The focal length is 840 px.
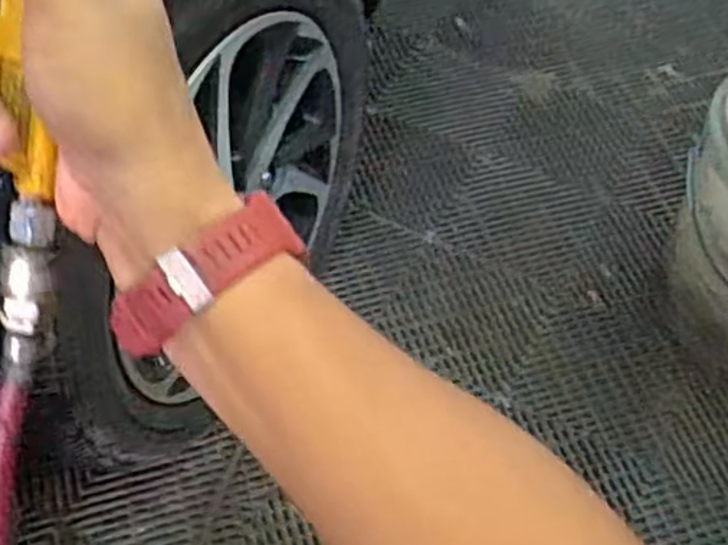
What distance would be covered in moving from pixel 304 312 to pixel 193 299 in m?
0.04

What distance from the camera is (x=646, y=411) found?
1078 millimetres

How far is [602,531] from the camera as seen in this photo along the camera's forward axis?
29.0cm

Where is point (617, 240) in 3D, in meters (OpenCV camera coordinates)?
(0.373, -0.044, 1.257)

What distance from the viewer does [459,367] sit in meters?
1.13

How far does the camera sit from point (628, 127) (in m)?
1.40

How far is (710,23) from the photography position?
1.56m

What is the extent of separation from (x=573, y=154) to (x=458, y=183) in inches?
7.79

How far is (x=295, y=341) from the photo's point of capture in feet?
0.98

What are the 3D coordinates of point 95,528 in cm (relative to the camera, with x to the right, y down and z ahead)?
(-31.8, 30.3, 97.0)

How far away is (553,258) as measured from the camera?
122.2cm

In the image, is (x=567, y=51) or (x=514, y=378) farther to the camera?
(x=567, y=51)

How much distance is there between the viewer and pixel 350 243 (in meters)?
1.24

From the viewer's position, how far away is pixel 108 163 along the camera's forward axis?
11.54 inches

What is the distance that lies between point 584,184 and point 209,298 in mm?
1130

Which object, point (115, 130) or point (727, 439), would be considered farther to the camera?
point (727, 439)

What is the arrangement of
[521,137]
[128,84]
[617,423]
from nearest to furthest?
[128,84], [617,423], [521,137]

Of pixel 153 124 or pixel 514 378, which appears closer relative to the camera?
pixel 153 124

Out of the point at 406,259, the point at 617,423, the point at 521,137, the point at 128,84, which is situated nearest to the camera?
the point at 128,84

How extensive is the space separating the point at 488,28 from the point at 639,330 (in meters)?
0.63

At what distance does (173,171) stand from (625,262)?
102.8 cm

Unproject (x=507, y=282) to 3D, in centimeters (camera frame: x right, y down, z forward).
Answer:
(20.3, 1.7, 120.8)

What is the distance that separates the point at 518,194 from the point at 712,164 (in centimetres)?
40.6
